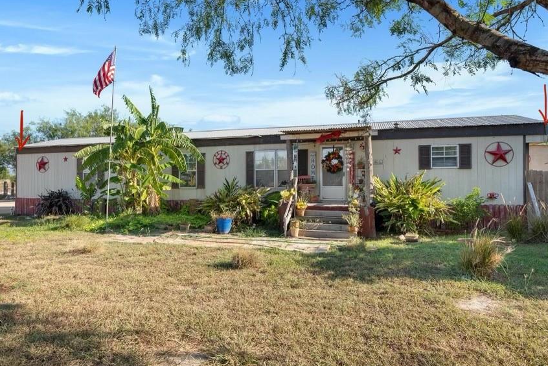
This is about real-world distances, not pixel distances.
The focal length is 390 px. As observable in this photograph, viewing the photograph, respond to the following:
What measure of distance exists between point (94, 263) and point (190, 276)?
215 cm

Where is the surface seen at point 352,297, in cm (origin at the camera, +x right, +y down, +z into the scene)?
(98, 143, 488)

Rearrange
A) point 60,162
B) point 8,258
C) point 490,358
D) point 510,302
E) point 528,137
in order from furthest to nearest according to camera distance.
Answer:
point 60,162 → point 528,137 → point 8,258 → point 510,302 → point 490,358

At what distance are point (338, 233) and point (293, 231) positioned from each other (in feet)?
4.00

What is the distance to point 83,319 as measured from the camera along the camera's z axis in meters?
4.17

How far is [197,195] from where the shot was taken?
15057 mm

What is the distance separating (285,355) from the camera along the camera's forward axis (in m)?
3.30

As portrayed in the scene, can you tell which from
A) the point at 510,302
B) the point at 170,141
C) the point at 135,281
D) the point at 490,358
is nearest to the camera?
the point at 490,358

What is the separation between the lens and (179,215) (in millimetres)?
13083

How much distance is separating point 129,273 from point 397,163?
30.8ft

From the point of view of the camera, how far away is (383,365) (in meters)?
3.13

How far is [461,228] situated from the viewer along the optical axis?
449 inches

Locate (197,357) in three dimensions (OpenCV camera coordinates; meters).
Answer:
(-0.65, 1.47, 3.32)

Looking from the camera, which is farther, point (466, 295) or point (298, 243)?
point (298, 243)

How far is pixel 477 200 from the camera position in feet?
37.6

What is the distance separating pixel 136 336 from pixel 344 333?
1.98 m

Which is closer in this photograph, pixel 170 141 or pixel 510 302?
pixel 510 302

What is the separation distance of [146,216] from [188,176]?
270 centimetres

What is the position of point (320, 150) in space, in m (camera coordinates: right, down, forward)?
(1.68, -1.14, 13.86)

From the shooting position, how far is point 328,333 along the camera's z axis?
3.74 meters

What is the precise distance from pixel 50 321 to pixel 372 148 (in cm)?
1096

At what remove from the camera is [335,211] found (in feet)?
38.0

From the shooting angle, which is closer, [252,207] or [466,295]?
[466,295]
